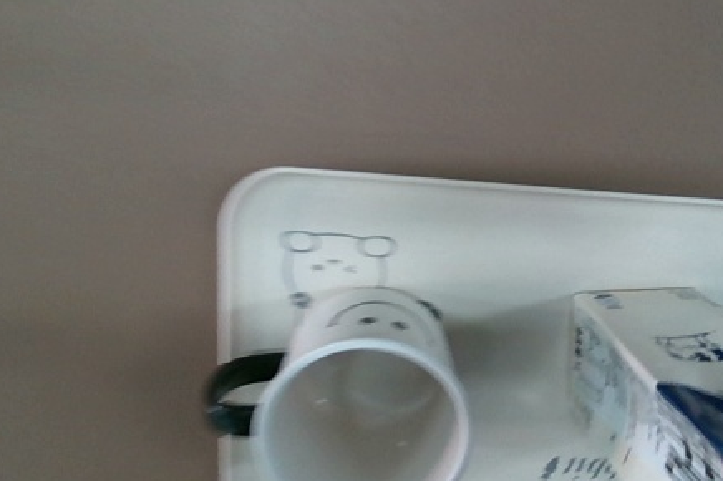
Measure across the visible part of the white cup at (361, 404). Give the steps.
Actual size ≈ 9.3 cm
Edges: (282, 362), (464, 460)
Size in the image = √((464 - 282)² + (460 - 362)²) = 207 px
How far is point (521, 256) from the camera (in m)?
0.354
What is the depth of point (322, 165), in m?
0.336
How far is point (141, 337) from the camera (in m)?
0.354
